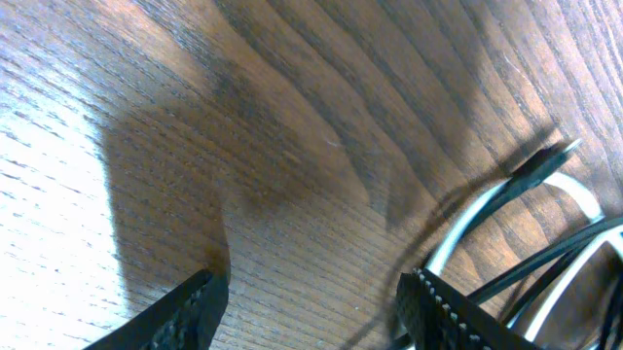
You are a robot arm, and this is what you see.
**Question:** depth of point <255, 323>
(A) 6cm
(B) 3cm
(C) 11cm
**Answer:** C

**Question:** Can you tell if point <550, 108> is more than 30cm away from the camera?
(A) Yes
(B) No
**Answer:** B

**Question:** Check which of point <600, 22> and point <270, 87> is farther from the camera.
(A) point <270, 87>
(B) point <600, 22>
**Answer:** B

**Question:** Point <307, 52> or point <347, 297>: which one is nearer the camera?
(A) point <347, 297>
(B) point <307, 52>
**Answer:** B

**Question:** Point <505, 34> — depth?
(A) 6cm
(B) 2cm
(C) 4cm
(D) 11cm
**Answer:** D

